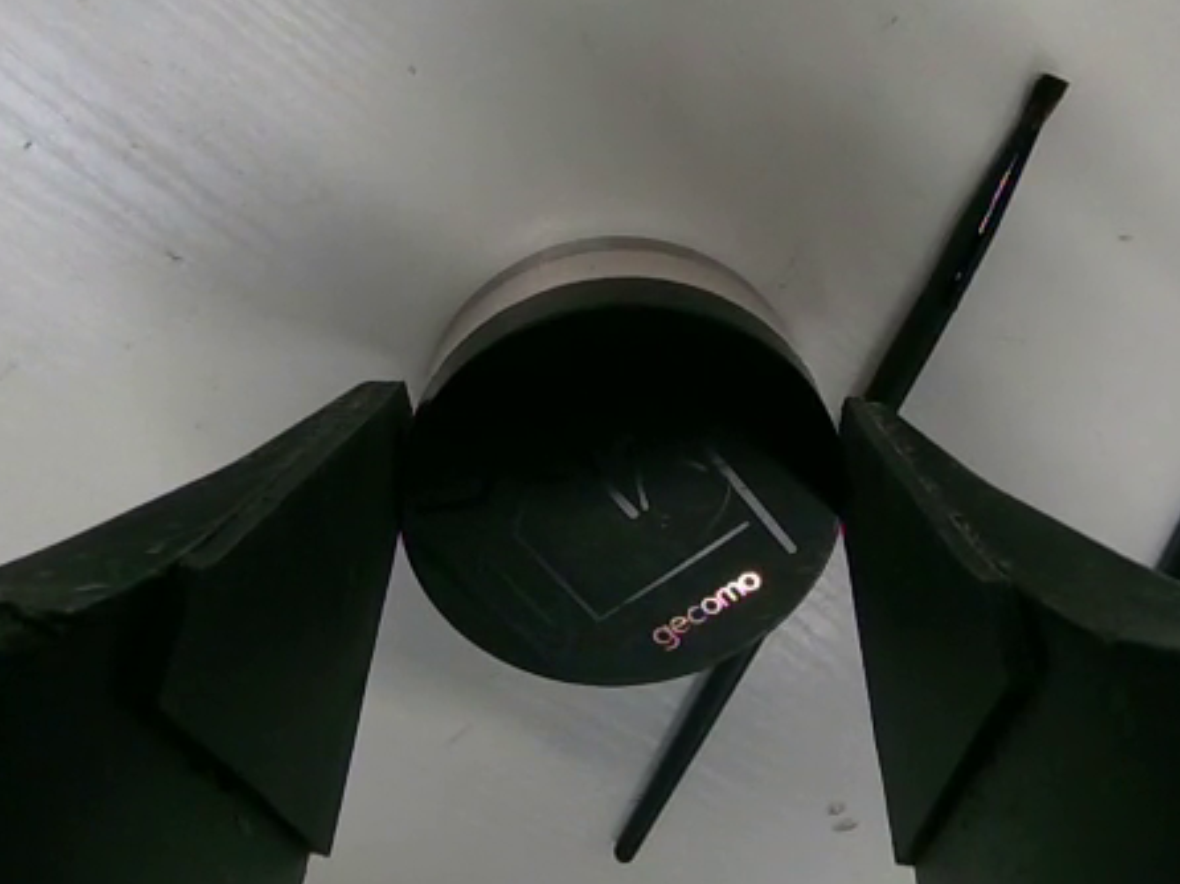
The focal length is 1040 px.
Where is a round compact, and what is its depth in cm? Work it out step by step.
Pixel: (623, 475)
Opposite edges: (621, 242), (621, 684)
Apparent span = 684 - 242 = 442 px
Real span ≈ 6.5 cm
Depth = focal length · real span / apparent span = 1040 · 6.5 / 442 = 15.3 cm
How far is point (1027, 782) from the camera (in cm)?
7.2
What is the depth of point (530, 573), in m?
0.14
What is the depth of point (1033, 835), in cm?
7.2
